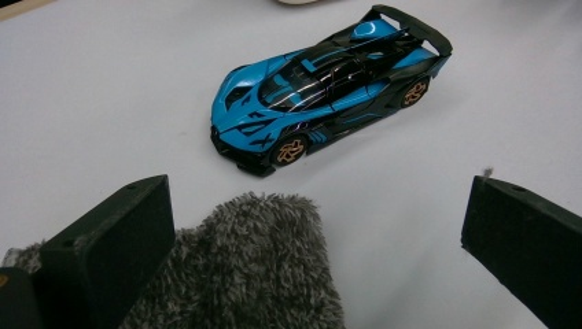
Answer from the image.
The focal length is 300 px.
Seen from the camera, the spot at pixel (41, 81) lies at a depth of 23.3 centimetres.
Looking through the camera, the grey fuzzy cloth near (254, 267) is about 10.9 centimetres away.
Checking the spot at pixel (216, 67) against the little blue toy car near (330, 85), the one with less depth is the little blue toy car near (330, 85).
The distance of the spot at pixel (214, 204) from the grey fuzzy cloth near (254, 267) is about 6.1 centimetres.
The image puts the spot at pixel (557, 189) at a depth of 15.6 centimetres.
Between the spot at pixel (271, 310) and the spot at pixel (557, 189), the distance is 16.0 centimetres.
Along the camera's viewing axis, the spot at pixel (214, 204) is 16.0 centimetres out.
